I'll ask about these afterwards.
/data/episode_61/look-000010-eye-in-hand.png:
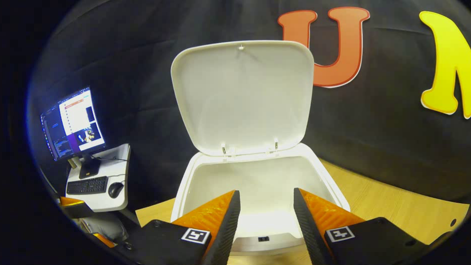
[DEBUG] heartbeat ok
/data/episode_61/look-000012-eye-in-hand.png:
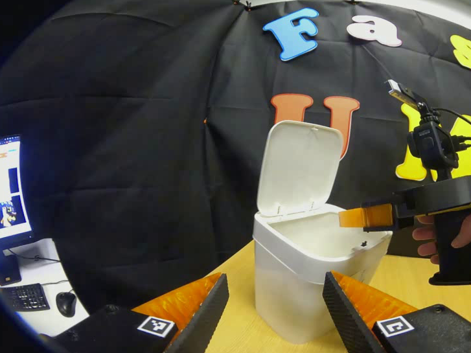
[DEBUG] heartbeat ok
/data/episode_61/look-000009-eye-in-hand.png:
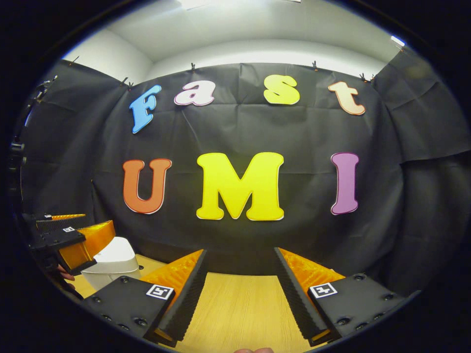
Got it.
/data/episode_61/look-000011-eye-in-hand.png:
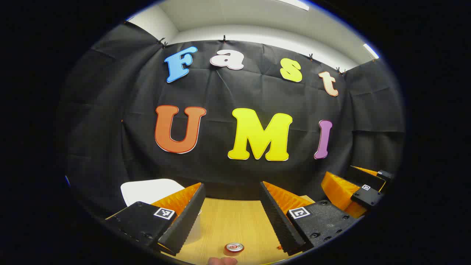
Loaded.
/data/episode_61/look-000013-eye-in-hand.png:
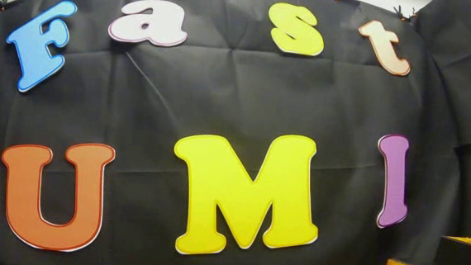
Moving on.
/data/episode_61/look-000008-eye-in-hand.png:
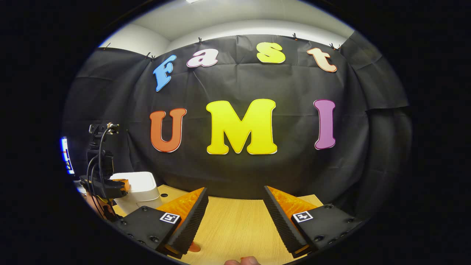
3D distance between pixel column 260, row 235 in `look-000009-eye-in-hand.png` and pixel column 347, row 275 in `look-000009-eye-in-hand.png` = 63 centimeters
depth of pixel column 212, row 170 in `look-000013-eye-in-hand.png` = 58 centimeters
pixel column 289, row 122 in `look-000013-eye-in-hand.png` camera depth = 67 centimeters
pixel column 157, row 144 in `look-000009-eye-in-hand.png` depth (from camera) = 70 centimeters
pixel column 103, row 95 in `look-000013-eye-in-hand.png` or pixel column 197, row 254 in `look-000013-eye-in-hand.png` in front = pixel column 197, row 254 in `look-000013-eye-in-hand.png`
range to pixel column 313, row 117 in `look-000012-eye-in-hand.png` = 66 centimeters
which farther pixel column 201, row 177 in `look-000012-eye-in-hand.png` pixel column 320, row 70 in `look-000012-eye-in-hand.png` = pixel column 201, row 177 in `look-000012-eye-in-hand.png`
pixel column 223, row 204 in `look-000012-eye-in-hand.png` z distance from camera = 83 centimeters
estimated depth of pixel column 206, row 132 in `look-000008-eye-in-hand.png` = 59 centimeters
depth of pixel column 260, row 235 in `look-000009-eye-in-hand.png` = 58 centimeters
